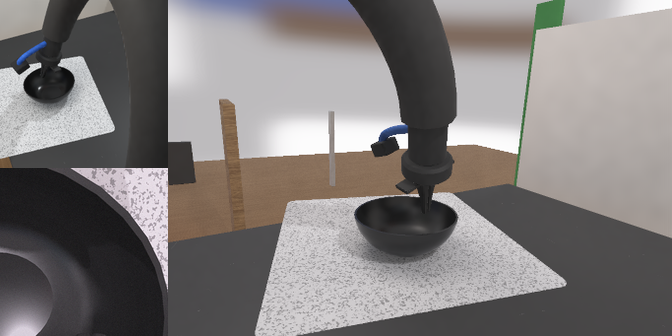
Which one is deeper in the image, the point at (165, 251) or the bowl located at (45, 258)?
the point at (165, 251)
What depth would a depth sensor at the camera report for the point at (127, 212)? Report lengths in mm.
86 mm
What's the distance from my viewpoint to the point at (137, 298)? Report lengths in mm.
118 mm
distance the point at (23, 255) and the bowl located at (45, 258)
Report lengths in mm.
12 mm
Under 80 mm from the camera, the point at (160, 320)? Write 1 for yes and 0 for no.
0
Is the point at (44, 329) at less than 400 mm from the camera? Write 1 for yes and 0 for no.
1
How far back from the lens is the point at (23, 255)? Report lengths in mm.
133 mm
